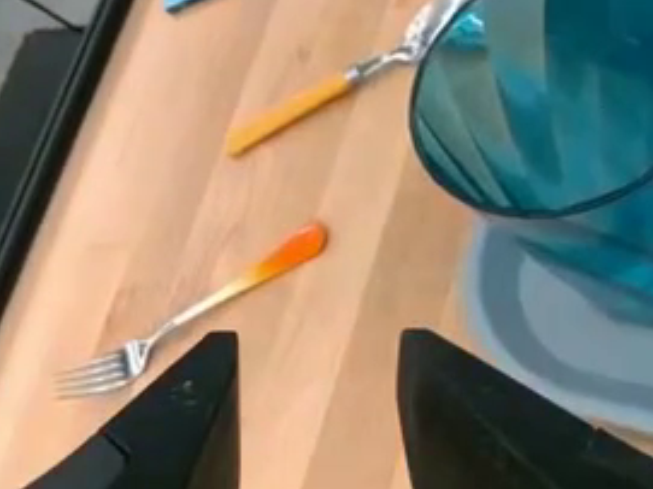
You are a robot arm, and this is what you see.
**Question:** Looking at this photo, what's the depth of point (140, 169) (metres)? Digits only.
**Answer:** 0.565

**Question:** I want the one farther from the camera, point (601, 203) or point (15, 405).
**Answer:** point (15, 405)

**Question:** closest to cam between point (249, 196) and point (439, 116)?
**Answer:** point (439, 116)

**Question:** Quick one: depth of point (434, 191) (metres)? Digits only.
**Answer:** 0.433

